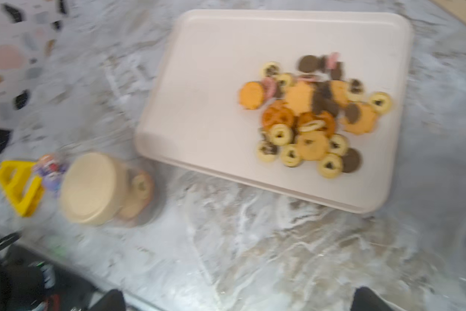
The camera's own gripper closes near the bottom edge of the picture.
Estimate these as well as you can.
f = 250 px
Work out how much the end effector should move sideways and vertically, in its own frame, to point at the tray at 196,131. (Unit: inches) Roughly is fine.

To line the gripper up with the tray at 196,131 in its own frame, it should move 3 inches to the left and 2 inches down.

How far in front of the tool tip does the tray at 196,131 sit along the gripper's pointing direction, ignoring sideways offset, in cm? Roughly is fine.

31 centimetres from the fingertips.

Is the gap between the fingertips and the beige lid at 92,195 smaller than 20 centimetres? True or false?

false

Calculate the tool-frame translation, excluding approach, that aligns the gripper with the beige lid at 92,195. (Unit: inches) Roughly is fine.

You'd move 7 inches to the left and 3 inches down.

